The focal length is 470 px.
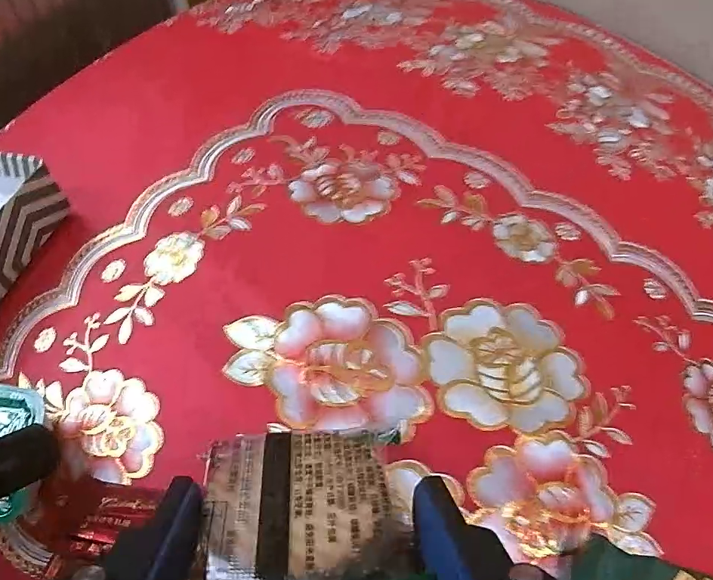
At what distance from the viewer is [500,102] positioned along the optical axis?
0.26 metres

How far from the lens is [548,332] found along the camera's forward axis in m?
0.17

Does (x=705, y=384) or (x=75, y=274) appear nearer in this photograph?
(x=705, y=384)

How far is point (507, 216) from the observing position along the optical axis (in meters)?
0.21

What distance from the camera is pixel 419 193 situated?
0.21 meters

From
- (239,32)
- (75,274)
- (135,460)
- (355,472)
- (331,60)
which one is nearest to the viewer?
(355,472)

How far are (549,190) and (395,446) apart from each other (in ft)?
0.49

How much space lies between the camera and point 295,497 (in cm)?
10.6

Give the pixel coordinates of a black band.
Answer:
(277, 509)

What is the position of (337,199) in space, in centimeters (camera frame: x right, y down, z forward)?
(-0.8, -4.2, 21.2)

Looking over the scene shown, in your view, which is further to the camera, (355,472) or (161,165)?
(161,165)

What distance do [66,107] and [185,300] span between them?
0.784 ft

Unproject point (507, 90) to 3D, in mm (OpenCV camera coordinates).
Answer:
(99, -131, 272)

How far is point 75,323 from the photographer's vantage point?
0.18 metres

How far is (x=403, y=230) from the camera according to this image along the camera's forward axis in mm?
201

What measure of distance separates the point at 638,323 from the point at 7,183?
337 millimetres

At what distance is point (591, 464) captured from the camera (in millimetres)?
142

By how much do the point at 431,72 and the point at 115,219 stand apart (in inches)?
8.36
